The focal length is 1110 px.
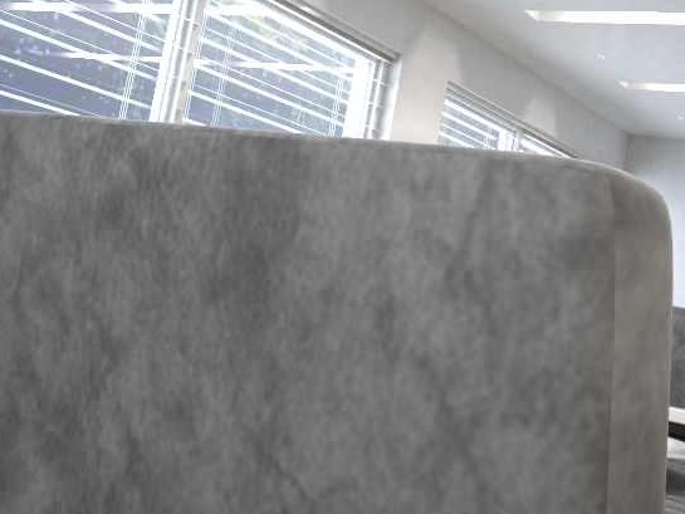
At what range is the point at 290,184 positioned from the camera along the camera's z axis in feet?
1.22

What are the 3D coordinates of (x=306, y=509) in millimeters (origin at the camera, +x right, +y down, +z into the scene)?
(-12, 80, 370)

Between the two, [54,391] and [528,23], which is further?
[528,23]

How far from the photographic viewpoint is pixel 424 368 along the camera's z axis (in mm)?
343

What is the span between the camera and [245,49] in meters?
5.63

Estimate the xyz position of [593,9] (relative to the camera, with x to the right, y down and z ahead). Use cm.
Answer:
(145, -142, 636)

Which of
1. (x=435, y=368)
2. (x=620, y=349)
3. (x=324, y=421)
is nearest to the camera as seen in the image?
(x=620, y=349)

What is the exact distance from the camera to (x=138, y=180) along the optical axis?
418 millimetres

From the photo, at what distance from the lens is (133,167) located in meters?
0.42

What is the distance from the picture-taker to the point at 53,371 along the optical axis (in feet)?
1.47

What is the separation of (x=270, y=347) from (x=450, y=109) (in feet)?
24.2

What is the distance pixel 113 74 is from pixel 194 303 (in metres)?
4.64

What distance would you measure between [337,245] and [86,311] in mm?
126

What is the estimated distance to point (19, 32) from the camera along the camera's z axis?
4367mm

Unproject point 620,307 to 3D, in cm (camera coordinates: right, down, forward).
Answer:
(7, 1, 31)

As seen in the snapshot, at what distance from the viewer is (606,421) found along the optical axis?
31 centimetres

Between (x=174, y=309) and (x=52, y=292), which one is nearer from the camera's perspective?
(x=174, y=309)

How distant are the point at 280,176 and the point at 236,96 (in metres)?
5.34

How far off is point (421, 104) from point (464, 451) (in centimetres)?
670

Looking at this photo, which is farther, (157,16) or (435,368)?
(157,16)

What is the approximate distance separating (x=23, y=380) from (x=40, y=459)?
3cm

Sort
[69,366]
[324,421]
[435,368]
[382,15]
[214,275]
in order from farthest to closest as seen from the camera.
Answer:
[382,15] → [69,366] → [214,275] → [324,421] → [435,368]

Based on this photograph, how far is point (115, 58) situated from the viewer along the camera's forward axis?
485cm
